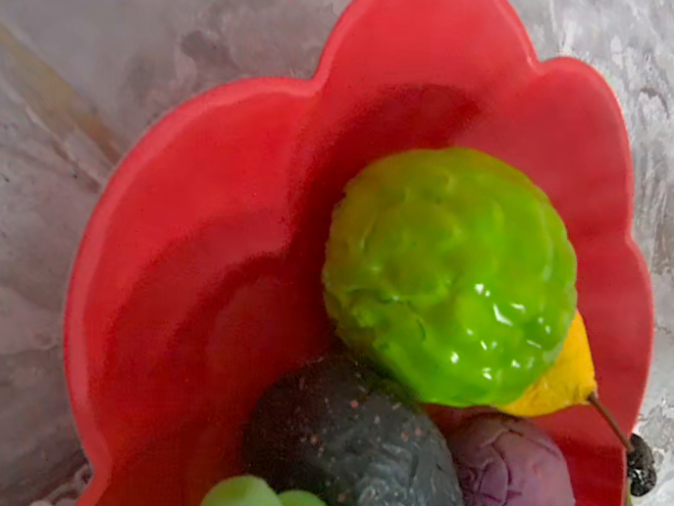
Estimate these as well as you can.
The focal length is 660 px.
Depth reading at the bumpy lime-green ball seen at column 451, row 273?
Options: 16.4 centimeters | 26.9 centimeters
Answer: 16.4 centimeters
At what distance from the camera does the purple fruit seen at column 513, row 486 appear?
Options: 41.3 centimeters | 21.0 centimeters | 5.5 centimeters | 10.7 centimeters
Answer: 21.0 centimeters
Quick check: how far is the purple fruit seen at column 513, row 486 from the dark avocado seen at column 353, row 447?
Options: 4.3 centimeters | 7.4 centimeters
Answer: 7.4 centimeters
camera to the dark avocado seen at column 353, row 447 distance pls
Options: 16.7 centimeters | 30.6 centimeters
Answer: 16.7 centimeters
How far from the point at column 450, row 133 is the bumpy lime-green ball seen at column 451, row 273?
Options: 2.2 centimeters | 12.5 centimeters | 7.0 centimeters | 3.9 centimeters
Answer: 7.0 centimeters
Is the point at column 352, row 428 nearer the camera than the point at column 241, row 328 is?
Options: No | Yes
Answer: Yes
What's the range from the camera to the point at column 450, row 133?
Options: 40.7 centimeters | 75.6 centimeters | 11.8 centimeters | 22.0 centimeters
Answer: 22.0 centimeters
